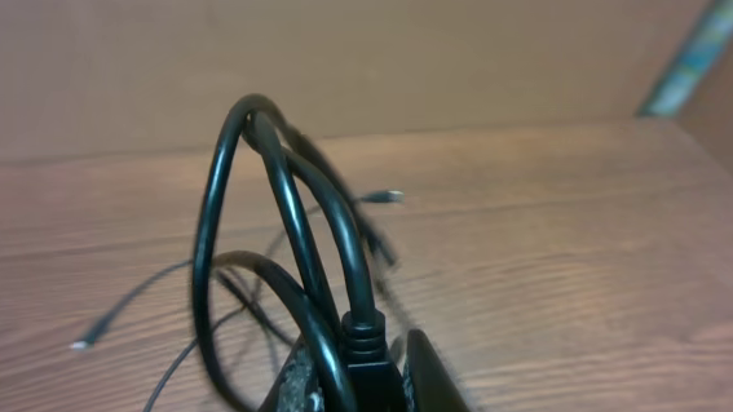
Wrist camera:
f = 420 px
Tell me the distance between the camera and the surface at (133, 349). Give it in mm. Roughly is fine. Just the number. 418
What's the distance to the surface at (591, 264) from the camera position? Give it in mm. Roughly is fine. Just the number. 498
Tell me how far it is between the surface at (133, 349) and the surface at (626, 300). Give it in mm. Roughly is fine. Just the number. 528
